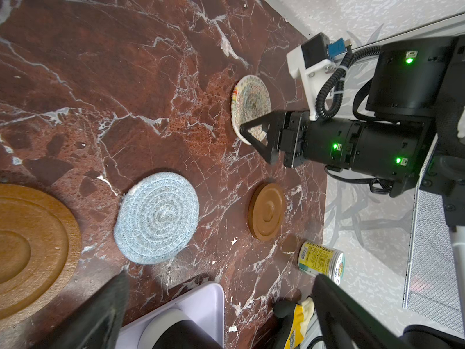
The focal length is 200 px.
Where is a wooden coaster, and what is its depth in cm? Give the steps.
Position in the image: (12, 238)
Edge pixels: (11, 184), (11, 325)
Size in pixels = 325 − 184 = 141 px
Actual size ≈ 10.7 cm
Distance from the camera = focal length × actual size ÷ size in pixels = 200 × 10.7 ÷ 141 = 15.2 cm
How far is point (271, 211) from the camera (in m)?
0.40
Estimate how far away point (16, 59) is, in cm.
15.5
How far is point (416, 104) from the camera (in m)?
0.18
